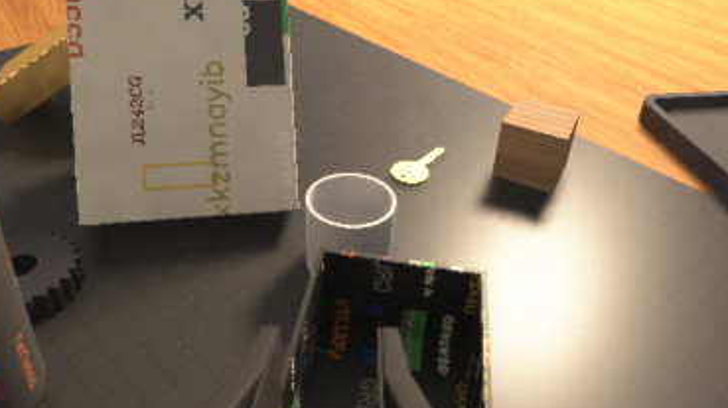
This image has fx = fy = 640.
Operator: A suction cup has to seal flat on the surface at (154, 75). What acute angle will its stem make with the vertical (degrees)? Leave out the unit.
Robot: 58
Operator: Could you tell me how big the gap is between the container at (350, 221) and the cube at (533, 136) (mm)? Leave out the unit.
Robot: 105
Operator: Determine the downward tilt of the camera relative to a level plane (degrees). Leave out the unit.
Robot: 37
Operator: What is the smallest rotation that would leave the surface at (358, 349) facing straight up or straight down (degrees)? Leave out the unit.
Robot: 0
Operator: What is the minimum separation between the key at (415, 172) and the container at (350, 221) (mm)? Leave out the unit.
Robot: 58
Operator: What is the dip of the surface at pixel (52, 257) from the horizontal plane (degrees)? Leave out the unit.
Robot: 0
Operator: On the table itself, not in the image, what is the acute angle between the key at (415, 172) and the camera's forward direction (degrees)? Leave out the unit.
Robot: 28
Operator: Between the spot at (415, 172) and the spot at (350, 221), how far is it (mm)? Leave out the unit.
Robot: 75
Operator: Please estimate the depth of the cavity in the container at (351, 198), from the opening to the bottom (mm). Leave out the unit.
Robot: 36
